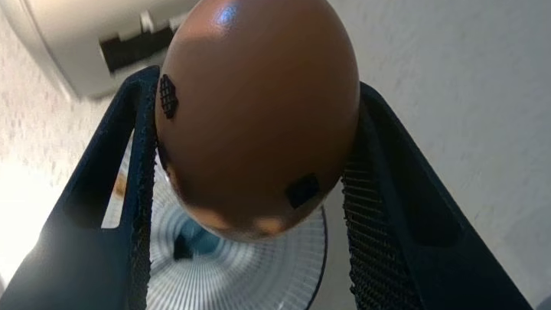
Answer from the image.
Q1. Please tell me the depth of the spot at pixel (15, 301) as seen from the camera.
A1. 6.3 centimeters.

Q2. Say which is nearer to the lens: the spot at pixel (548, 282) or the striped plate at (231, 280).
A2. The striped plate at (231, 280).

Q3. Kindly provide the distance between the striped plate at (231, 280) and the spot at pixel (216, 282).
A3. 1.1 centimeters.

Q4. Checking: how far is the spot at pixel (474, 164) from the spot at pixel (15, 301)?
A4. 45.2 centimeters.

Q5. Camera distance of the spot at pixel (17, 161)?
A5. 35.4 centimeters.

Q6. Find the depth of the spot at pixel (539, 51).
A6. 49.2 centimeters.

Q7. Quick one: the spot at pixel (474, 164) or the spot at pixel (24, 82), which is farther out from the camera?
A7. The spot at pixel (474, 164).

